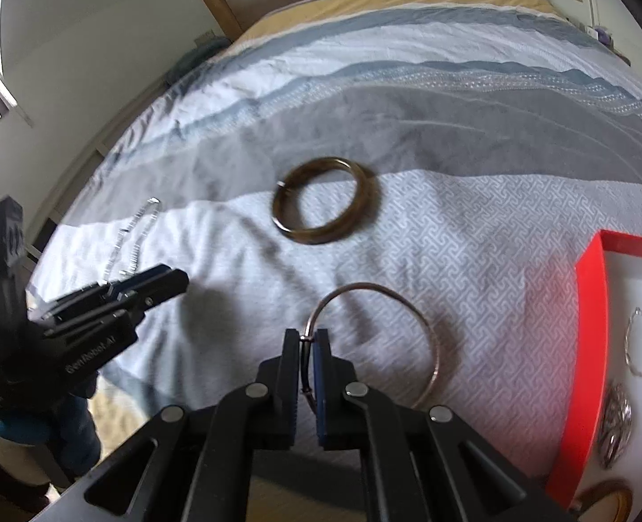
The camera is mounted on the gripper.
Question: Which of these two is further from the camera: the spot at column 392, row 374, the spot at column 416, row 80?
Answer: spot at column 416, row 80

Question: Which is closer to the camera if you compare the spot at column 160, row 380 and the spot at column 255, row 411?
Answer: spot at column 255, row 411

Question: Nearer to camera: the spot at column 443, row 155, or the spot at column 451, row 416?
Answer: spot at column 451, row 416

Question: What's the camera's distance to the spot at column 280, row 289 (cm)? A rough figure will do. Number only.
Answer: 17

Question: How far apart are the spot at column 392, row 374 and the spot at column 255, row 411 in real space, point to point (cm)? A rough figure will do. Number only.
Answer: 8

Question: How far from the spot at column 451, row 416 is the spot at column 443, row 155 (cm)? A rough figure will do. Number only.
Answer: 18

Question: Distance from the spot at column 280, row 289 to the spot at column 160, row 380 (cm)? A rough figure will do. Number only.
Answer: 12

